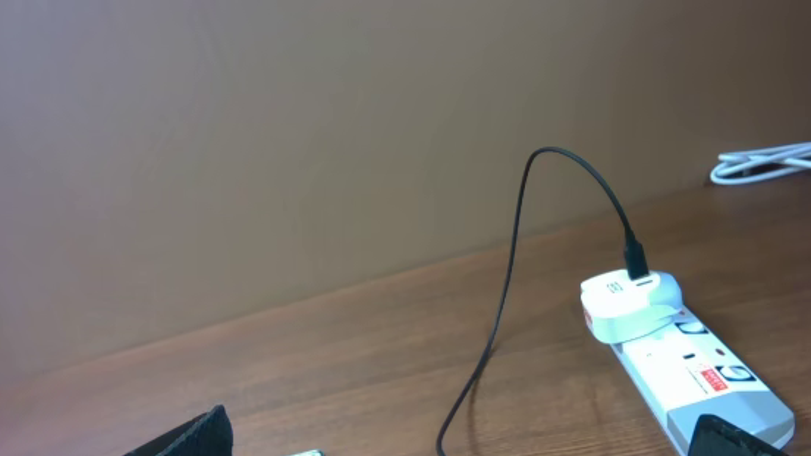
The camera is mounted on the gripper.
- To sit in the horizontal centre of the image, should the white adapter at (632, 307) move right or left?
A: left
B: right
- A
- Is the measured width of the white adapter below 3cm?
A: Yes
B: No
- B
